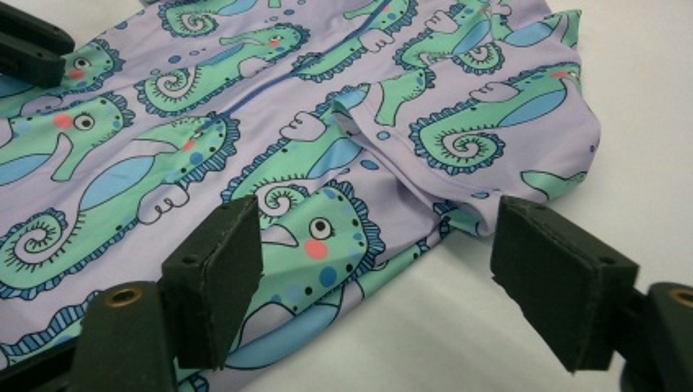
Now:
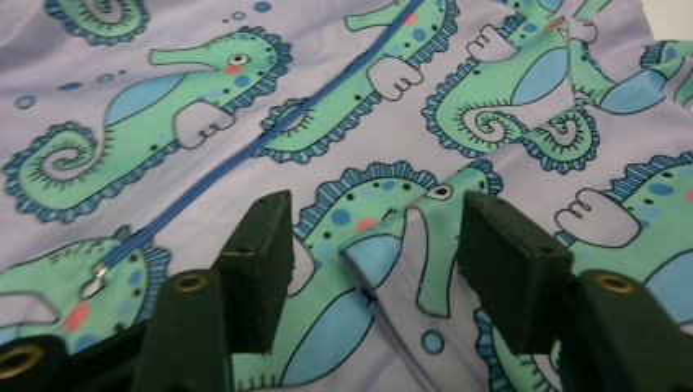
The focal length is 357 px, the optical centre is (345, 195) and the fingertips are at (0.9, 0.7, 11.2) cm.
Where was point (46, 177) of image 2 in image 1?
[163, 95]
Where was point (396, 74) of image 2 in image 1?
[376, 37]
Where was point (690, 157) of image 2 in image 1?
[561, 65]
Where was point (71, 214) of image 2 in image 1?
[179, 112]
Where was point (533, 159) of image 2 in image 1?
[457, 66]
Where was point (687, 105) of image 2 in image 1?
[573, 46]
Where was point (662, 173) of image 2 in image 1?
[541, 71]
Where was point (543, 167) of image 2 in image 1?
[464, 70]
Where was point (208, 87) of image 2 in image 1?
[258, 50]
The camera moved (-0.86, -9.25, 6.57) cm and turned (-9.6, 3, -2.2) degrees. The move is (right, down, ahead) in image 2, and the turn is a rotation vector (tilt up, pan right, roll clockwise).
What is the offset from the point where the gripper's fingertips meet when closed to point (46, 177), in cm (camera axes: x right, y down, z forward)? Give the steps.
Same point in image 1: (163, 95)
Lens distortion: small
With the camera's turn undone = (163, 95) rotated by (9.6, -3, 2.2) degrees = (131, 14)
Shift in y = 14 - 177 = -163 px
Pixels from centre = 14 - 195 = -181 px
Depth = (focal length * move down - pixels from centre * move ahead) / shift = (357 * (-9.25) - (-181) * 6.57) / (-163) = (-3302.25 - (-1189.17)) / (-163) = -2113.08 / (-163) = 13.0 cm
Right of the camera ~ -11.1 cm
Down from the camera ~ -0.7 cm
From the fingertips = (right, down, depth) - fingertips = (-11.1, -0.7, 13.0) - (0.9, 0.7, 11.2) = (-12.0, -1.4, 1.8) cm
Between the fingers? no
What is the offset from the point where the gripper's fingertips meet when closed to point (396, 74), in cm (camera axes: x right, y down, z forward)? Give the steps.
Same point in image 1: (376, 37)
Lens distortion: small
With the camera's turn undone = (376, 37) rotated by (9.6, -3, 2.2) degrees = (367, -39)
Shift in y = -39 - 74 = -113 px
Pixels from centre = -39 - 195 = -234 px
Depth = (focal length * move down - pixels from centre * move ahead) / shift = (357 * (-9.25) - (-234) * 6.57) / (-113) = (-3302.25 - (-1537.38)) / (-113) = -1764.87 / (-113) = 15.6 cm
Right of the camera = (x - centre x) * depth / focal length = (396 - 345) * 15.6 / 357 = 2.2 cm
Down from the camera = (y - centre y) * depth / focal length = (74 - 195) * 15.6 / 357 = -5.3 cm
From the fingertips = (right, down, depth) - fingertips = (2.2, -5.3, 15.6) - (0.9, 0.7, 11.2) = (1.3, -6.0, 4.4) cm
Between the fingers? no
